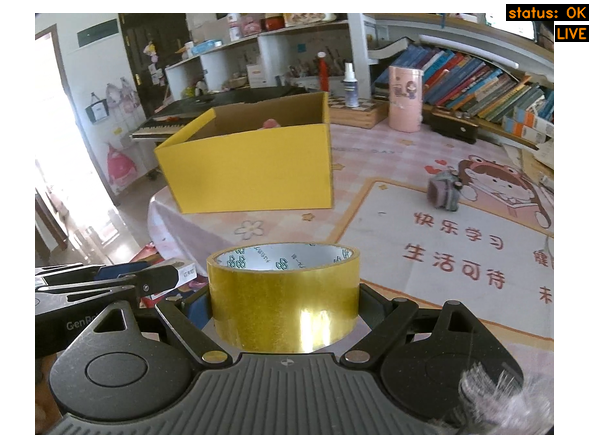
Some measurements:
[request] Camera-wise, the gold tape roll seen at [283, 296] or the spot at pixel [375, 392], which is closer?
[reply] The spot at pixel [375, 392].
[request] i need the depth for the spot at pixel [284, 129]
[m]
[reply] 0.252m or so.
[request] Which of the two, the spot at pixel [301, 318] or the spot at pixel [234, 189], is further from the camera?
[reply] Farther: the spot at pixel [234, 189]
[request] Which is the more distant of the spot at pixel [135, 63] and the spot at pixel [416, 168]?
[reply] The spot at pixel [135, 63].
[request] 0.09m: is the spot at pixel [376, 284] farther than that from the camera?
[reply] Yes.
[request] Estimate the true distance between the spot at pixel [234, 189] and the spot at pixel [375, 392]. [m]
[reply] My estimate is 0.306m.
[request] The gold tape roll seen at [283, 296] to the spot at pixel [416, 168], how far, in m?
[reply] About 0.388m.
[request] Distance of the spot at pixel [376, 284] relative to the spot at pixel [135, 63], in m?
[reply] Just about 2.651m.
